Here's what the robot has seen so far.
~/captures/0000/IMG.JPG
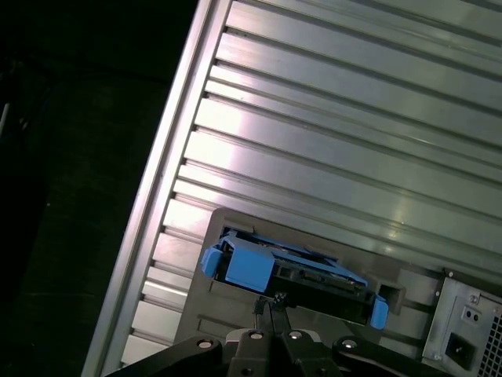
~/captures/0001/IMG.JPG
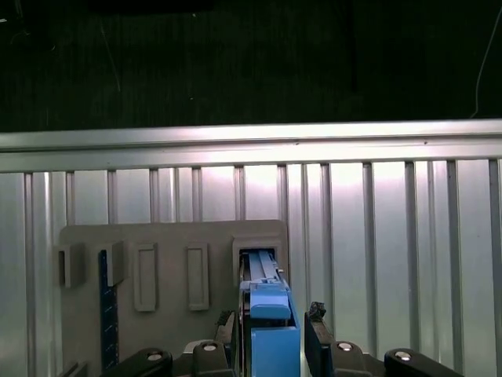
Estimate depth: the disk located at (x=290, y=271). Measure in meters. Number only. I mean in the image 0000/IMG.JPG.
0.194

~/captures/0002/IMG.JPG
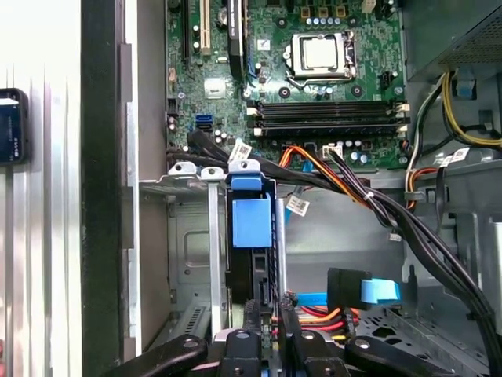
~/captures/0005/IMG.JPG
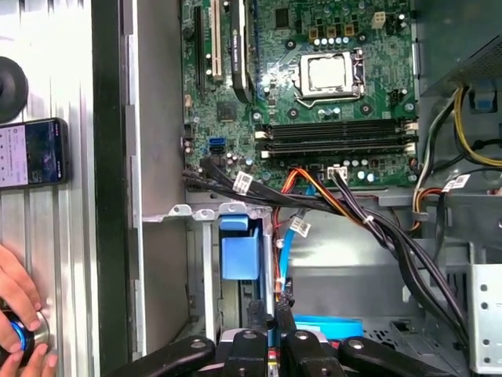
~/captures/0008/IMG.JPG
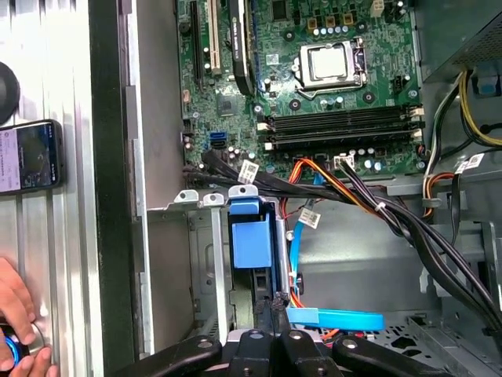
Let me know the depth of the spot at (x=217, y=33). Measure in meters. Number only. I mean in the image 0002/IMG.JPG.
0.320

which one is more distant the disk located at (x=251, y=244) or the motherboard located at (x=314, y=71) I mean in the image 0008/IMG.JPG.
motherboard

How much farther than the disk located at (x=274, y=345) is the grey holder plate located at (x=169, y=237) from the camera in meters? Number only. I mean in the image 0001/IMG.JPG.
0.150

